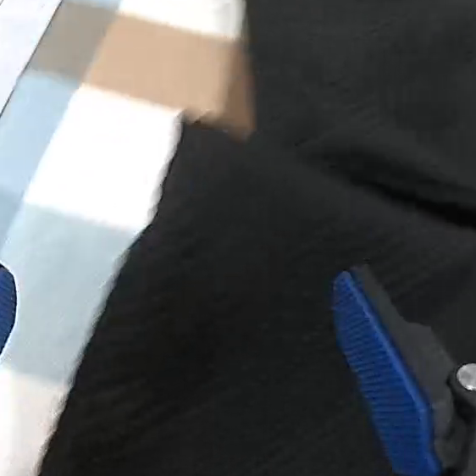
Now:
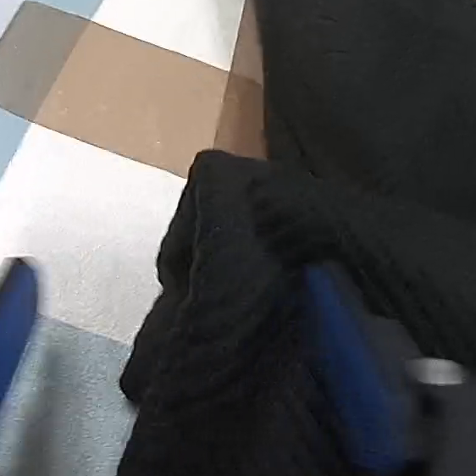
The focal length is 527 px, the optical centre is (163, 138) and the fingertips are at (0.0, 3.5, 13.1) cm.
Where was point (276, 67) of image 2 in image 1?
[258, 36]
